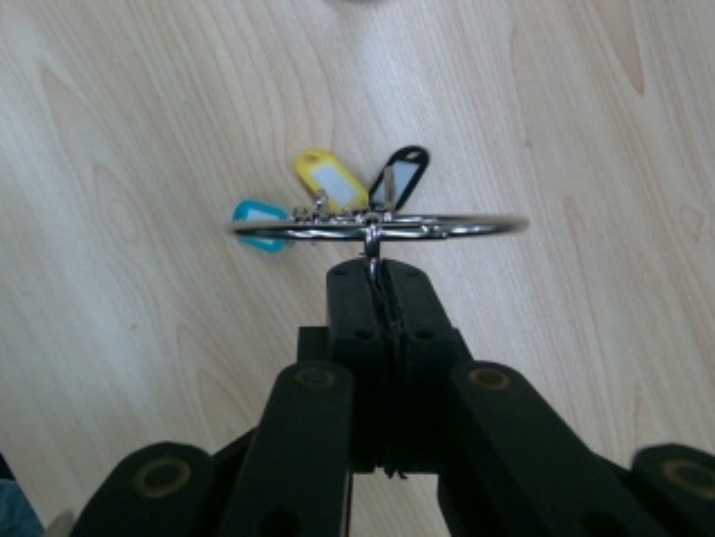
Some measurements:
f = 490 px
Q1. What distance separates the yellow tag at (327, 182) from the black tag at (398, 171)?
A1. 38 millimetres

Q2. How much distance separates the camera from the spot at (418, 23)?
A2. 247 millimetres

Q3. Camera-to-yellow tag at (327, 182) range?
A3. 256 millimetres

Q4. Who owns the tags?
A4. Can't tell from the photo.

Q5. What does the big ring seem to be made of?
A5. It seems to be made of shiny metal.

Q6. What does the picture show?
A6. A black robotic gripper holds a ring with blue, yellow and black tags above a wood-grain surface.

